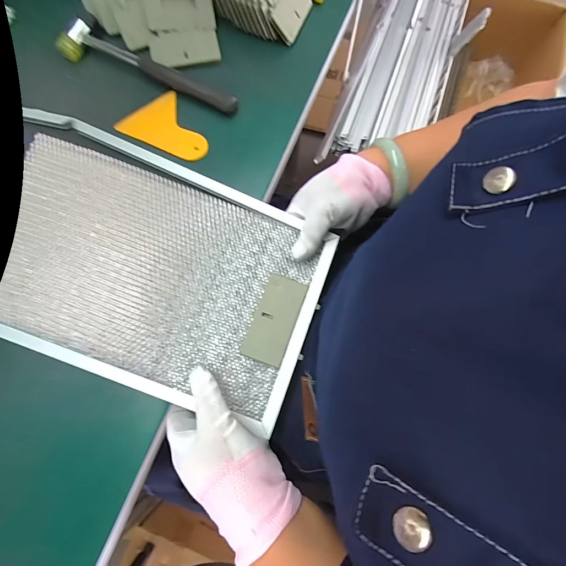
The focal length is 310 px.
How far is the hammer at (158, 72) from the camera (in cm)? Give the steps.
Edge pixels: (69, 24), (232, 115)
Actual size parallel to the image plane ≈ 23.2 cm
Size in the image = √((232 − 69)² + (115 − 24)²) = 187 px
Distance from the camera = focal length × actual size ÷ size in the image = 310 × 23.2 ÷ 187 = 38.5 cm
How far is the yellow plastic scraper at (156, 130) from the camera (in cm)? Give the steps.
Edge pixels: (154, 99), (196, 161)
Actual size parallel to the image plane ≈ 9.0 cm
Size in the image = √((196 − 154)² + (161 − 99)²) = 75 px
Distance from the camera = focal length × actual size ÷ size in the image = 310 × 9.0 ÷ 75 = 37.2 cm
